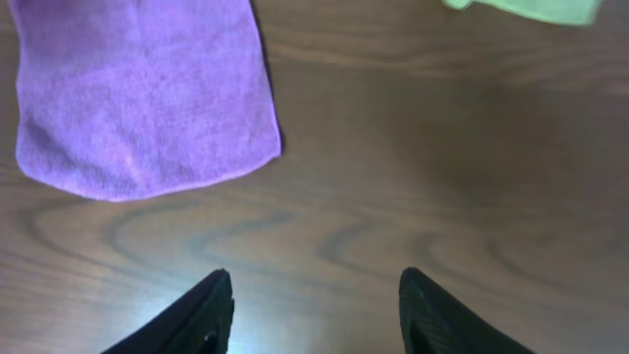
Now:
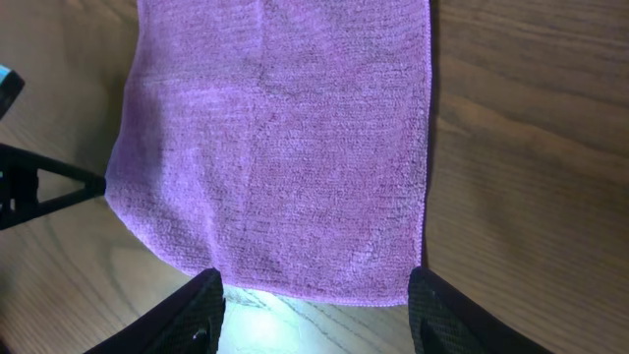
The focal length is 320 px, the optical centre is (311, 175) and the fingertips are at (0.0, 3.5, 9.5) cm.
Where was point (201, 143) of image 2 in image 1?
[107, 108]
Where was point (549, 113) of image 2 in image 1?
[324, 43]
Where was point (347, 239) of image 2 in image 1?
[233, 135]
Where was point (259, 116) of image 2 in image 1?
[152, 79]
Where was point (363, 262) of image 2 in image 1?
[246, 144]
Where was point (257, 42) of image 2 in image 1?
[137, 33]
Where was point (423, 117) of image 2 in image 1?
[259, 56]
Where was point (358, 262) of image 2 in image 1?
[243, 145]
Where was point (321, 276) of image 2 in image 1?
[222, 162]
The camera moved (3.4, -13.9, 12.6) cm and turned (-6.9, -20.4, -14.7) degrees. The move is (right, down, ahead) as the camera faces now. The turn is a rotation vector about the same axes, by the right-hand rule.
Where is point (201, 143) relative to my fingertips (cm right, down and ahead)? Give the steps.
In image 1: (107, 108)
Lens distortion: small
Corrected for the turn = (107, 108) rotated by (6.9, 20.4, 14.7) degrees = (262, 47)
Shift in y = 47 − 143 = -96 px
Pixels from centre = 47 − 175 = -128 px
Depth = (focal length × move down − pixels from centre × move ahead) ÷ shift = (320 × (-13.9) − (-128) × 12.6) ÷ (-96) = (-4448 − (-1612.8)) ÷ (-96) = -2835.2 ÷ (-96) = 29.5 cm
Right of the camera = (x − centre x) × depth ÷ focal length = (201 − 311) × 29.5 ÷ 320 = -10.1 cm
Down from the camera = (y − centre y) × depth ÷ focal length = (143 − 175) × 29.5 ÷ 320 = -3.0 cm
From the fingertips = (right, down, depth) − fingertips = (-10.1, -3.0, 29.5) − (0.0, 3.5, 9.5) = (-10.1, -6.5, 20.0) cm
Would the fingertips close on that exact spot? no
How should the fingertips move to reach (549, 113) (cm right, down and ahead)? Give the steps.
In image 1: (324, 43)
Lens distortion: small
Corrected for the turn = (324, 43) rotated by (6.9, 20.4, 14.7) degrees = (495, 3)
Shift in y = 3 − 113 = -110 px
Pixels from centre = 3 − 175 = -172 px
Depth = (focal length × move down − pixels from centre × move ahead) ÷ shift = (320 × (-13.9) − (-172) × 12.6) ÷ (-110) = (-4448 − (-2167.2)) ÷ (-110) = -2280.8 ÷ (-110) = 20.7 cm
Right of the camera ≈ 15.6 cm
Down from the camera ≈ -4.1 cm
From the fingertips = (right, down, depth) − fingertips = (15.6, -4.1, 20.7) − (0.0, 3.5, 9.5) = (15.6, -7.6, 11.2) cm
Would the fingertips close on that exact spot? no
